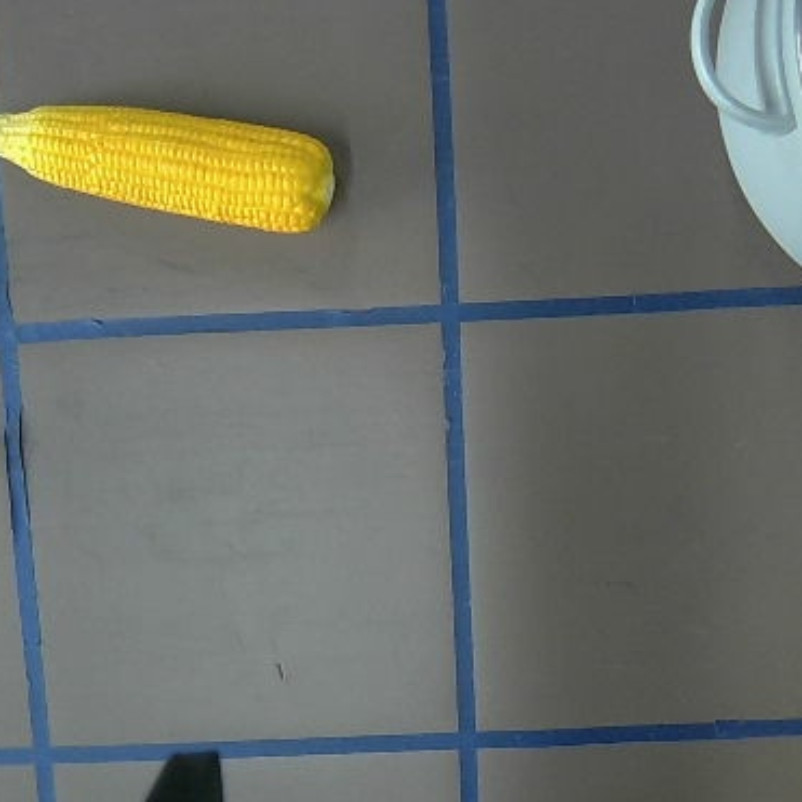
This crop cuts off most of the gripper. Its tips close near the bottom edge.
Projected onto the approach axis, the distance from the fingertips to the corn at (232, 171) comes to 338 millimetres.
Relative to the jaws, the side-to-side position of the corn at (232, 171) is 114 millimetres to the left.
